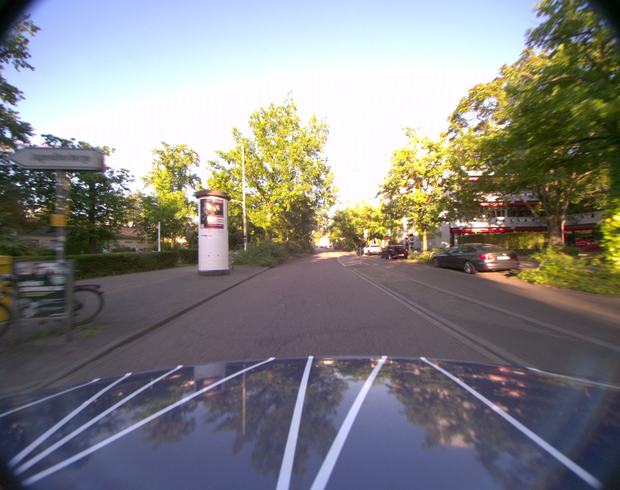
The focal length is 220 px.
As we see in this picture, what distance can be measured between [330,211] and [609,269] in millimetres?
21950

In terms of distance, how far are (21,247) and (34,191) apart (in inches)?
377

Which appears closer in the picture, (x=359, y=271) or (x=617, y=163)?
(x=617, y=163)

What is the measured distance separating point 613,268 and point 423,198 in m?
9.94

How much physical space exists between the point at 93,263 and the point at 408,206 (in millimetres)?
20876

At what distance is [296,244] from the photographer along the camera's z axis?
3144cm

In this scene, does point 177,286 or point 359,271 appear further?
point 359,271

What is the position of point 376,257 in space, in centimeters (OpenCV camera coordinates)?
(770, 123, 2565)

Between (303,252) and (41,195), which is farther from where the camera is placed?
(303,252)

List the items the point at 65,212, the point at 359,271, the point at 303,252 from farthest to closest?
the point at 303,252 > the point at 65,212 > the point at 359,271

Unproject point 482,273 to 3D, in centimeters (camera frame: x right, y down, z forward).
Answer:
(905, 136, 1150)

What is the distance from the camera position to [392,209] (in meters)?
18.0

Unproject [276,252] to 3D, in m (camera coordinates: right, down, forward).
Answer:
(-3.07, 0.44, 19.35)

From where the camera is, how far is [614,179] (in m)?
6.56

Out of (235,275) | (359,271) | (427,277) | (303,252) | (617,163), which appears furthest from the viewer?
(303,252)

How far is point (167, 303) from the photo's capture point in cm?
622

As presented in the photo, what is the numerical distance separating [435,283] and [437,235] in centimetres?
3080

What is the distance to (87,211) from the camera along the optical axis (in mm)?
17590

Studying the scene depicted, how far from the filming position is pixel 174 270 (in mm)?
14186

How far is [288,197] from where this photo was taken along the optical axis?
78.7 feet

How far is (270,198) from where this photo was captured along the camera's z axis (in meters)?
23.1

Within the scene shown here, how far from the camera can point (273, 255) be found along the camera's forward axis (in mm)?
19873

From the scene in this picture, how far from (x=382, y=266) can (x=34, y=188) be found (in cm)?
2517
